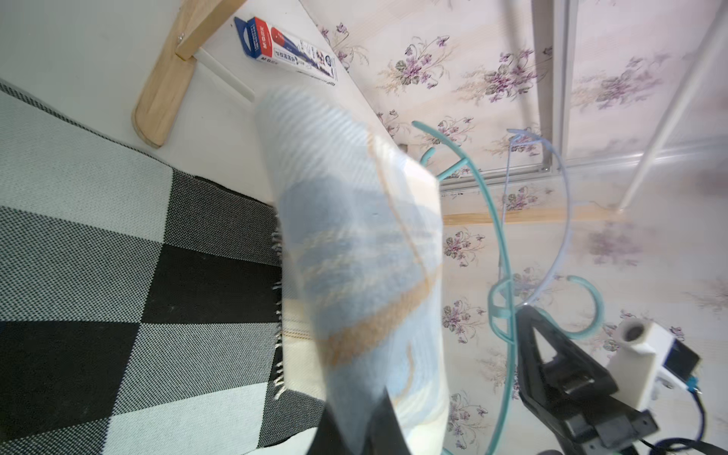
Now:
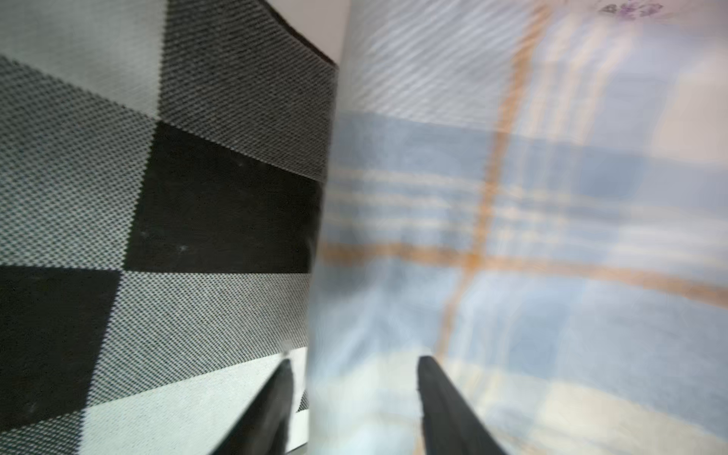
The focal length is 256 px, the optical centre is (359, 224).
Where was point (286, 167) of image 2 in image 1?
[230, 256]
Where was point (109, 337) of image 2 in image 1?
[129, 365]
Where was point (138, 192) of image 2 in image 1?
[151, 279]
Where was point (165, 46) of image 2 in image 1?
[168, 211]
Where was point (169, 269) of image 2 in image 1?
[164, 321]
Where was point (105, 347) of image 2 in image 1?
[126, 372]
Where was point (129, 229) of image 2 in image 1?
[145, 299]
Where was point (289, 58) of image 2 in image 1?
[228, 202]
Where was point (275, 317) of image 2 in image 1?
[231, 356]
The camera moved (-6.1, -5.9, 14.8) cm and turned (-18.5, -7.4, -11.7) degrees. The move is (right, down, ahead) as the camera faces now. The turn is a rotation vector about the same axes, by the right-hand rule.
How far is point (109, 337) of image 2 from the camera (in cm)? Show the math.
In image 1: (129, 365)
Lens distortion: small, but non-square pixels can throw off triangulation
Depth by eye ~ 13.2 cm
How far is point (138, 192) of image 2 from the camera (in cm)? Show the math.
In image 1: (151, 279)
Lens distortion: small
Without the rotation = (151, 279) rotated by (18.5, 7.4, 11.7) degrees = (201, 158)
Disparity in x = 201 - 138 = 63 px
Pixels from centre = 201 - 359 = -158 px
Depth = (focal length * move right - pixels from centre * move ahead) / disparity = (256 * (-6.1) - (-158) * 14.8) / 63 = (-1561.6 - (-2338.4)) / 63 = 776.8 / 63 = 12.3 cm
